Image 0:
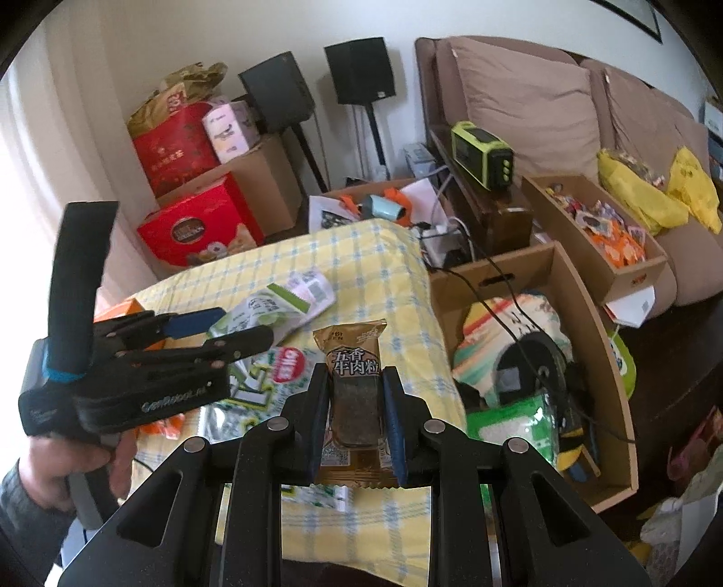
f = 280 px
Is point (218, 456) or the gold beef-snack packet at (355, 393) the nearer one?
point (218, 456)
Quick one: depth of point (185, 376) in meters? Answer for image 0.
0.107
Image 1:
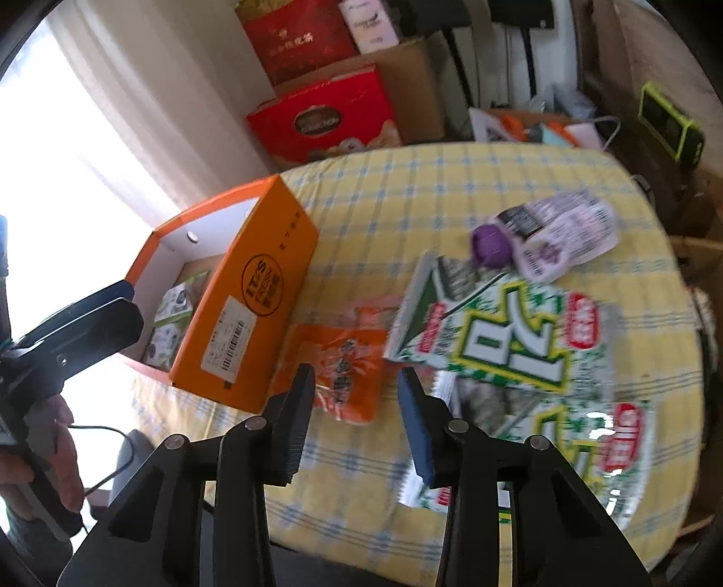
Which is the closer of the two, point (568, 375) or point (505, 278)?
point (568, 375)
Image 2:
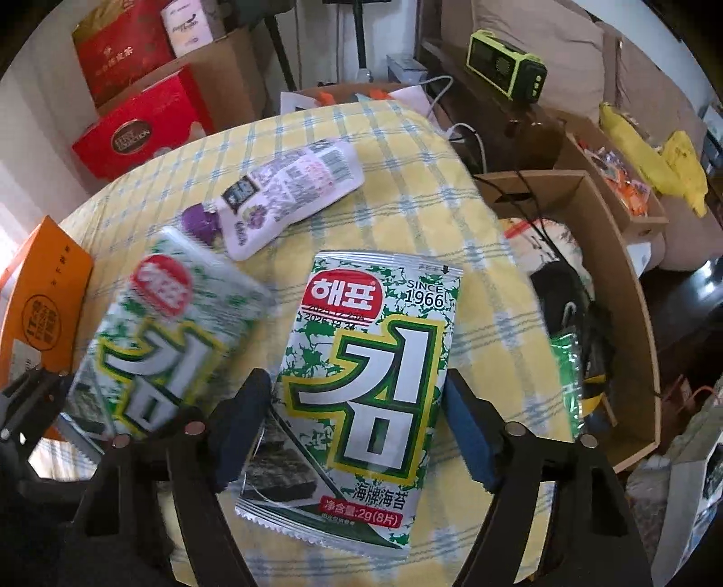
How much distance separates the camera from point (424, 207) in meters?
0.164
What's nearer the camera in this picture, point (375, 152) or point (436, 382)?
point (436, 382)
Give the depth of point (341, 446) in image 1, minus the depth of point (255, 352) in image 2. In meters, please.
0.020
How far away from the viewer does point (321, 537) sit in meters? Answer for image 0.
0.141
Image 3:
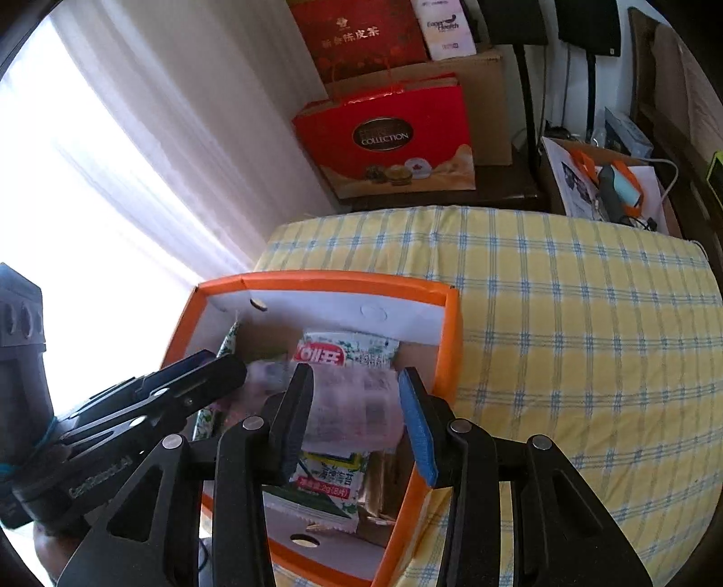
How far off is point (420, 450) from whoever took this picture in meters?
0.075
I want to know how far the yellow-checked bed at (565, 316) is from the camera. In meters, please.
0.177
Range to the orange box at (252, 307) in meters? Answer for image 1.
0.178
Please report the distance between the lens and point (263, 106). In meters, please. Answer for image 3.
0.324
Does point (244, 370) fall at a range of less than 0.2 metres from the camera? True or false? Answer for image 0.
false
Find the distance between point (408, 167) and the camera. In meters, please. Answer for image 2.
0.183
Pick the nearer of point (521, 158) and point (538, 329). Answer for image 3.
point (538, 329)
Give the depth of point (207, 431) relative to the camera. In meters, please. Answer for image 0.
0.204
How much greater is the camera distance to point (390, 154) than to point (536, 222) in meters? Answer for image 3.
0.262
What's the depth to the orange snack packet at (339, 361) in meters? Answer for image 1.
0.167
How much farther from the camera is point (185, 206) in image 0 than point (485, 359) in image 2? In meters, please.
0.464
